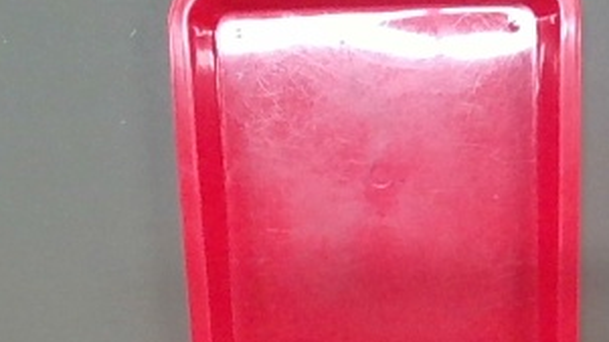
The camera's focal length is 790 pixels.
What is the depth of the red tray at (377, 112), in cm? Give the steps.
Real size ≈ 26.3 cm
Edge pixels: (183, 215), (577, 204)
Size in the image = √((577 − 183)² + (215 − 204)²) = 394 px
Depth = focal length × real size / size in the image = 790 × 26.3 / 394 = 52.7 cm
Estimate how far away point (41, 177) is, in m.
0.55
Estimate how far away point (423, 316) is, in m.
0.56
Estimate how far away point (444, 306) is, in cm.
56.0
